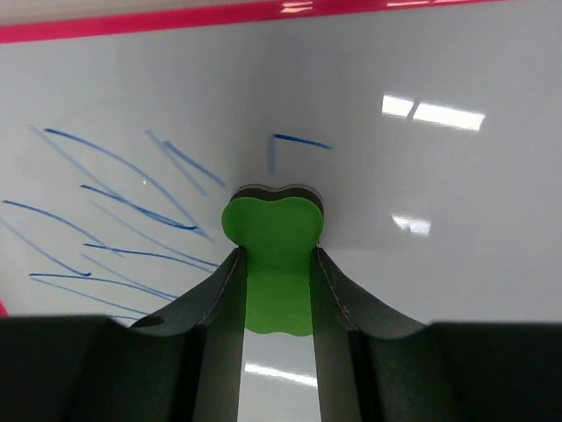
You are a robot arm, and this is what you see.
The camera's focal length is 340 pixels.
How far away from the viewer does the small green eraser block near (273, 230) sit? Around 14.6 cm.
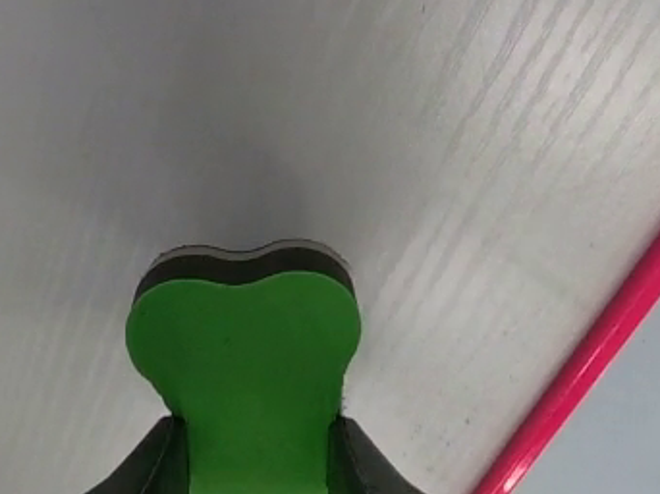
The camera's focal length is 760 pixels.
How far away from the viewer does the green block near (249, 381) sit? Around 13.7 cm.
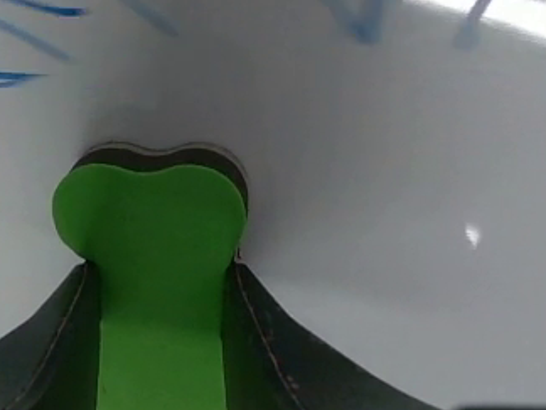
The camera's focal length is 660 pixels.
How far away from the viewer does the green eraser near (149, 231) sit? Around 14.4 cm.
